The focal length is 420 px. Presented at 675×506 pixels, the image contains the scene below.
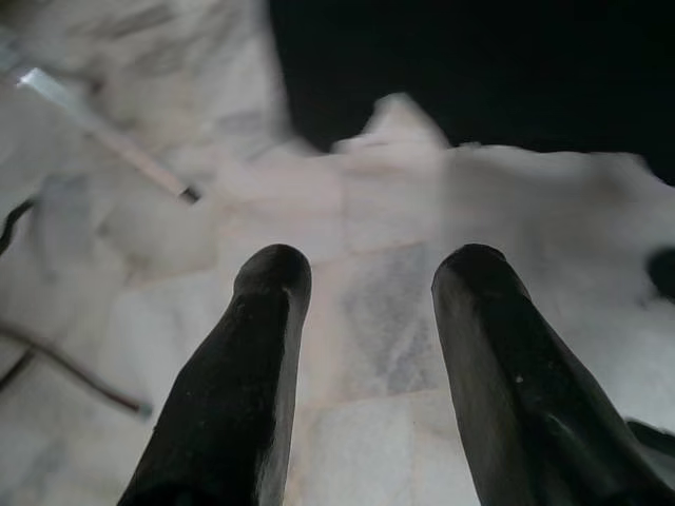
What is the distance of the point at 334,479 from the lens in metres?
0.67

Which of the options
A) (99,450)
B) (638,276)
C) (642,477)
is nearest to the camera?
(642,477)

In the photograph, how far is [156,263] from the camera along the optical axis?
0.85 metres

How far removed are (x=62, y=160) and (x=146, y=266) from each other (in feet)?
1.21

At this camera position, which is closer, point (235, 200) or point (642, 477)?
point (642, 477)

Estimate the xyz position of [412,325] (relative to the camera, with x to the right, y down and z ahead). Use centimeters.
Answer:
(11.6, 11.0, 67.7)

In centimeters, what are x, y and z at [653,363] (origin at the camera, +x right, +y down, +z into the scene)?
(42.4, 14.4, 57.3)

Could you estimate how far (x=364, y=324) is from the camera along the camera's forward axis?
2.295 ft

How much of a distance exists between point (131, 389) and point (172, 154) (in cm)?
48.1

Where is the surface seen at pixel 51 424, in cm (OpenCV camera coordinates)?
(-58.4, 33.8, 84.8)

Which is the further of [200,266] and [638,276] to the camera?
[200,266]

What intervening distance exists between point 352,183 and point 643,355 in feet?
1.68

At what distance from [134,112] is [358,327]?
2.304 feet

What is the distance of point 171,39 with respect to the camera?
95.6 cm

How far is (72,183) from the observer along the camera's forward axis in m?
0.95

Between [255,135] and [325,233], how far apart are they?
0.862 feet

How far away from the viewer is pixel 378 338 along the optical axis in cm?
68.8

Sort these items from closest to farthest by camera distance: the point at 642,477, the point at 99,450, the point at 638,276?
the point at 642,477
the point at 638,276
the point at 99,450

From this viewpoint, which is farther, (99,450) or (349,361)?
(99,450)

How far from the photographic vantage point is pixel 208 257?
2.696 feet

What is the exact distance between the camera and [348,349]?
699 mm

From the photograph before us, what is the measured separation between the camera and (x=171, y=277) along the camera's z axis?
2.735 feet

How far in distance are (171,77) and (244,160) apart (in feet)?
0.95
